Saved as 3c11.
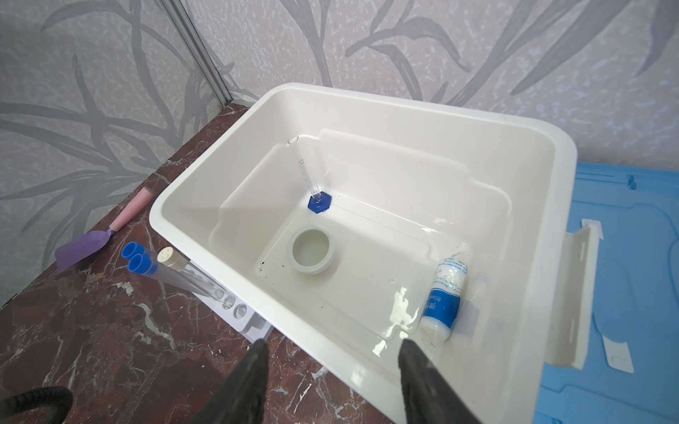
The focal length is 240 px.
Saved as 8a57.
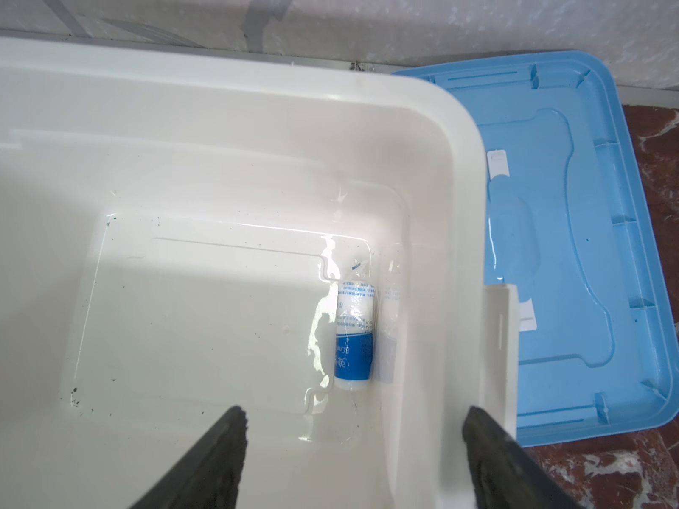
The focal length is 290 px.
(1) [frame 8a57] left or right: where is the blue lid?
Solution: Right.
